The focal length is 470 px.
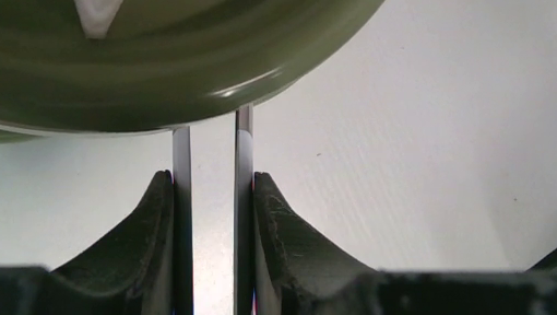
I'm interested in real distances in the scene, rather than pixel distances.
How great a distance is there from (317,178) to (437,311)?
8.80 inches

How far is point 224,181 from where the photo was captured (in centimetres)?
23.6

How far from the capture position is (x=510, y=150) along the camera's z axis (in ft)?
1.024

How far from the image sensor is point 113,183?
0.702ft

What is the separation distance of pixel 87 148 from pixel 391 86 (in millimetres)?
168

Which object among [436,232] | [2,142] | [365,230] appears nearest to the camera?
[2,142]

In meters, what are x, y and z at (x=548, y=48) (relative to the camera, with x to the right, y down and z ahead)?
(0.172, -0.070, 0.318)

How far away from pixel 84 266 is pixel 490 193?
0.932ft

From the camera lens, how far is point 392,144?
27.6 centimetres

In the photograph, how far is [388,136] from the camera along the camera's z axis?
27.4 centimetres

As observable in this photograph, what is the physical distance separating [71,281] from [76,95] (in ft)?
0.111

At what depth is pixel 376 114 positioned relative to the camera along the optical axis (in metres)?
0.269

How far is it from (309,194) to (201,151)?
0.213 ft

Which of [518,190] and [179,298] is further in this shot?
[518,190]

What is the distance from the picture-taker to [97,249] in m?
0.085

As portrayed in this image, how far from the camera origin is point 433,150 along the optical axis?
0.288m

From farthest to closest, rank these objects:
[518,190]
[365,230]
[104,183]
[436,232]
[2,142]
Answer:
[518,190], [436,232], [365,230], [104,183], [2,142]

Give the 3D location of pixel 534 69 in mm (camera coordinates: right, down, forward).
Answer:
(161, -57, 314)

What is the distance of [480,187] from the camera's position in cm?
30.5

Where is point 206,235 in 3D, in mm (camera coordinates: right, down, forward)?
(-36, 39, 235)

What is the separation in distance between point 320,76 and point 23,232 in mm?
165

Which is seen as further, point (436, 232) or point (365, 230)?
point (436, 232)
